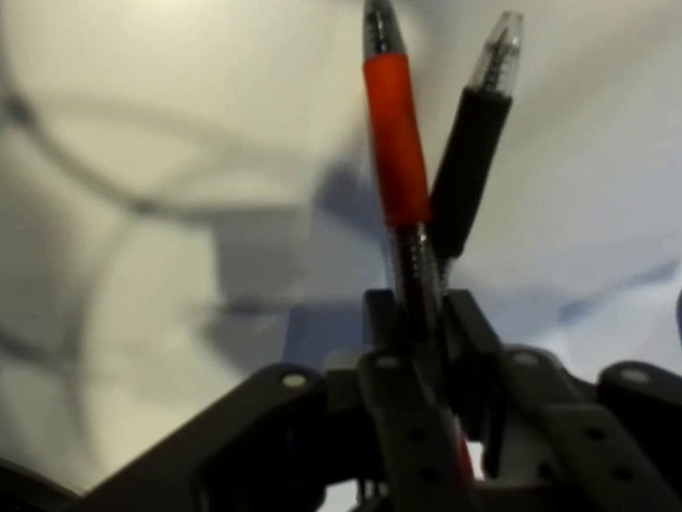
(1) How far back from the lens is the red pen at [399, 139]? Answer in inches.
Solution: 5.5 inches.
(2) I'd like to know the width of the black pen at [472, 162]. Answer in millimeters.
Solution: 11 millimeters.
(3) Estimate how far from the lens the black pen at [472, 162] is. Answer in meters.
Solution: 0.148 meters.
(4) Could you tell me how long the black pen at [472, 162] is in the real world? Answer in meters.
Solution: 0.064 meters.
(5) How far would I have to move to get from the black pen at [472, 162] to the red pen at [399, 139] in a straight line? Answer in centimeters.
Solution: 1.9 centimeters.
